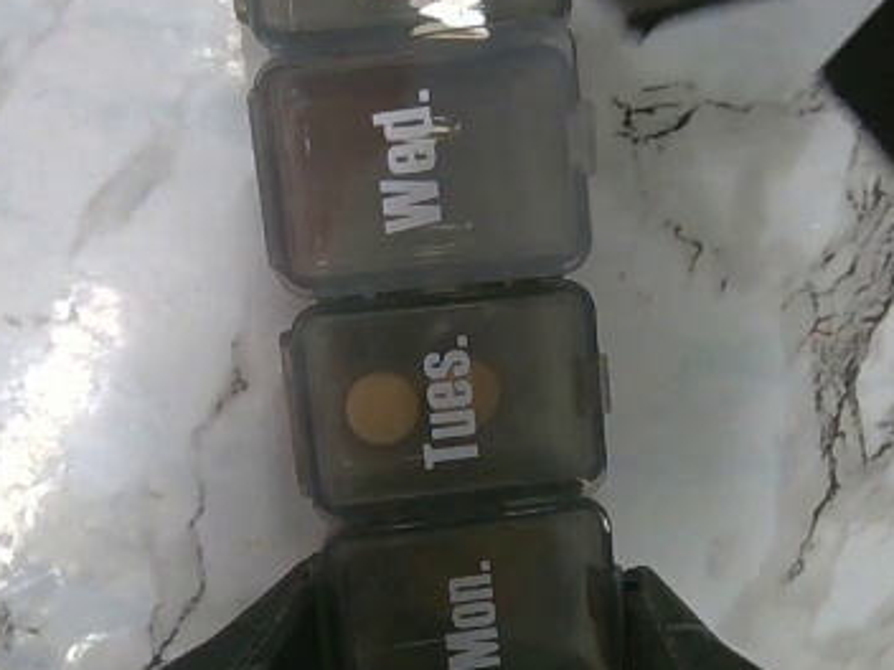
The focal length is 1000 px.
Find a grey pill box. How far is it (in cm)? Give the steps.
Pixel: (427, 163)
Edge pixels: (259, 185), (589, 143)
Span in the image = √((589 - 259)² + (185 - 143)²) = 333 px
True span ≈ 4.0 cm
Depth = focal length · true span / span in the image = 1000 · 4.0 / 333 = 12.0 cm
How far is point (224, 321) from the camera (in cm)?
14.2
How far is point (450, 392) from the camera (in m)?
0.124
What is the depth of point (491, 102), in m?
0.119
